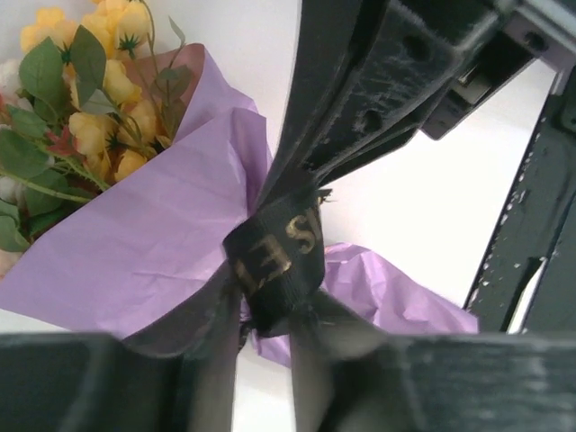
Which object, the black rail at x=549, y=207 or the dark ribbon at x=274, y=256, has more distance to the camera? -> the black rail
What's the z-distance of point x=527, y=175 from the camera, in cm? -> 42.0 cm
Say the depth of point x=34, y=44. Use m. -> 0.308 m
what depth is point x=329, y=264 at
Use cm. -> 33.8 cm
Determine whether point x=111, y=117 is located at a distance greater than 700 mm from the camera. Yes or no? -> no
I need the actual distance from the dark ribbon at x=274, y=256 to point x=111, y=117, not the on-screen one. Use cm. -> 28.8 cm
